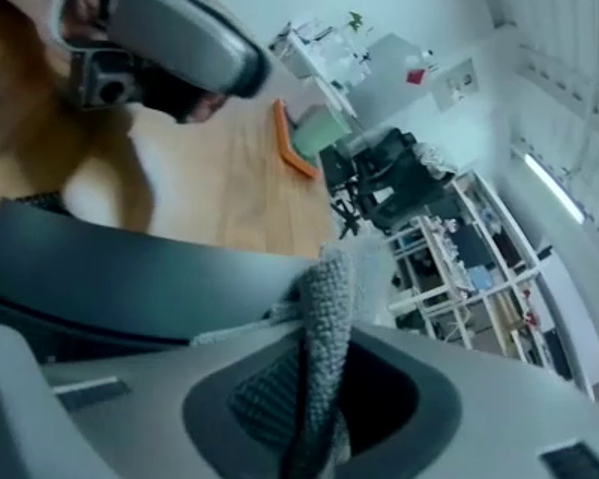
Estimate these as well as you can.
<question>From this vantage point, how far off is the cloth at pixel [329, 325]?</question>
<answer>~3.5 inches</answer>
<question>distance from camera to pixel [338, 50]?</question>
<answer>~41.6 inches</answer>
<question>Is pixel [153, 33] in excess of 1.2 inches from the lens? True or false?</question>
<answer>true</answer>
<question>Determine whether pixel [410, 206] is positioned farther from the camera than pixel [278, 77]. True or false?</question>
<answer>true</answer>
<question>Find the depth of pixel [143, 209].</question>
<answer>~5.9 inches</answer>
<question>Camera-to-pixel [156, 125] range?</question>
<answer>~7.0 inches</answer>
